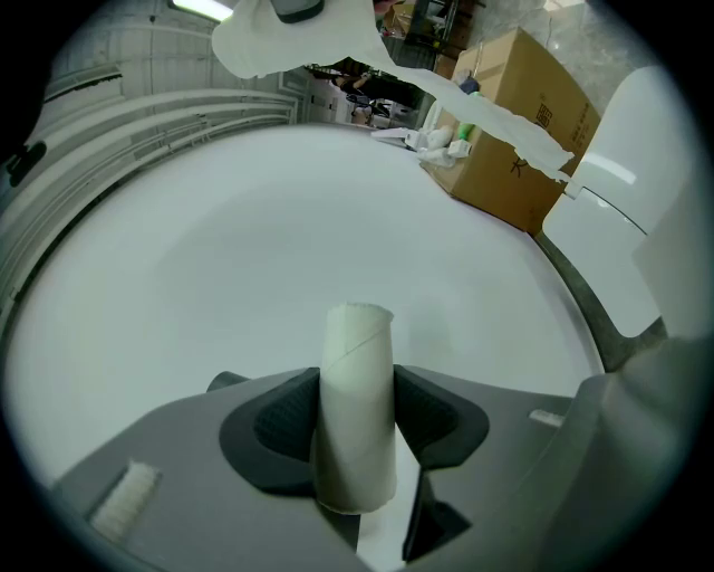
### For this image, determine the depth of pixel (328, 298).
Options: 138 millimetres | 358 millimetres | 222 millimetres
222 millimetres

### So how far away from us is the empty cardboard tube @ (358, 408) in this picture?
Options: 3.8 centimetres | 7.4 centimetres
7.4 centimetres

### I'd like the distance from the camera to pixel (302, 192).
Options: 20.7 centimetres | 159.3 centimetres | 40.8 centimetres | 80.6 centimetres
40.8 centimetres

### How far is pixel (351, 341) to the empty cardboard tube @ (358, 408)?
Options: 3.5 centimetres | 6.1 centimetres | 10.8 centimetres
3.5 centimetres

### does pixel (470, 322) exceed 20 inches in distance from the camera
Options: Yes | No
No

